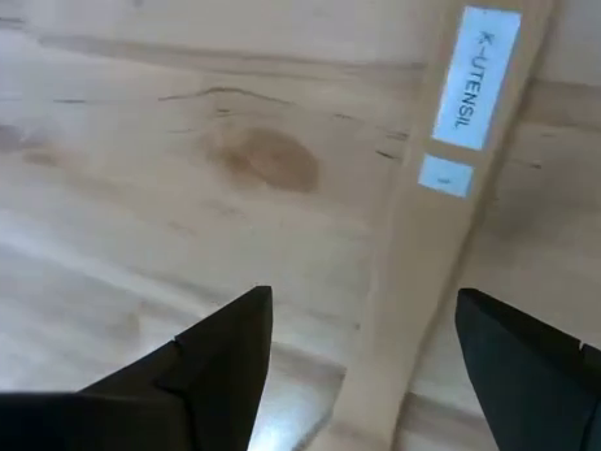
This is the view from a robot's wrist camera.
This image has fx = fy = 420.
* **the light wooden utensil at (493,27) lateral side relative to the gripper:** right
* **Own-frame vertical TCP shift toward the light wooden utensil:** up
